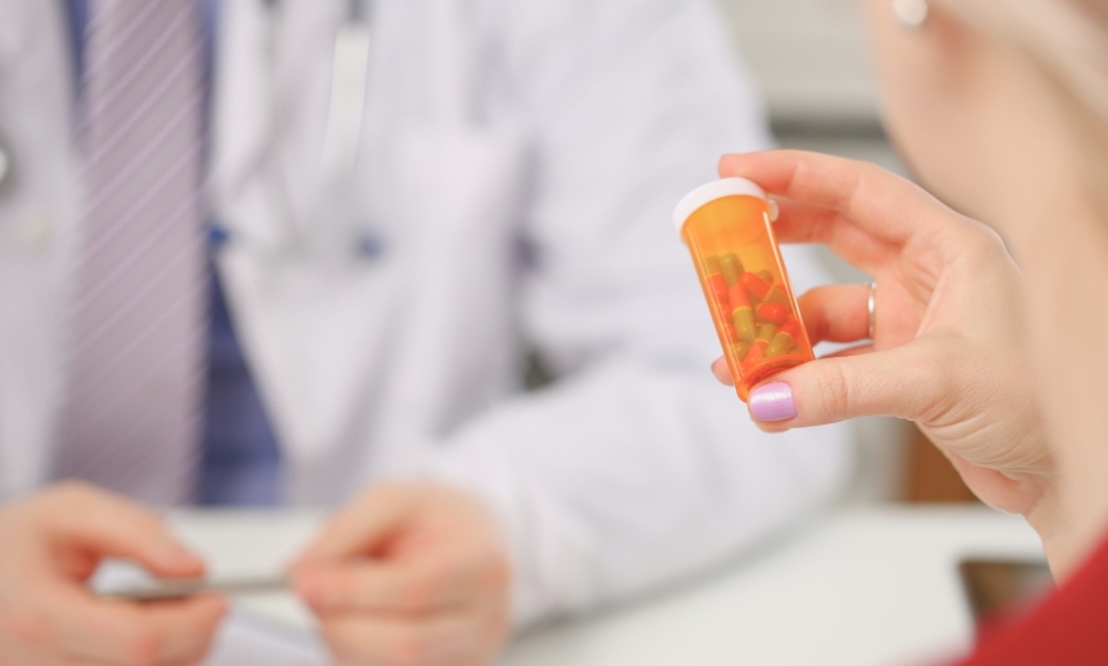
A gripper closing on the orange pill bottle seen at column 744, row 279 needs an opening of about 2.8 centimetres.
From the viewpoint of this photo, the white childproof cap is 38.2 centimetres away.
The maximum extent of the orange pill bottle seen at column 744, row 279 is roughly 6.6 centimetres.
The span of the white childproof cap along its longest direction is 3.2 centimetres.
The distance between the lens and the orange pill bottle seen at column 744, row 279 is 37.7 centimetres.
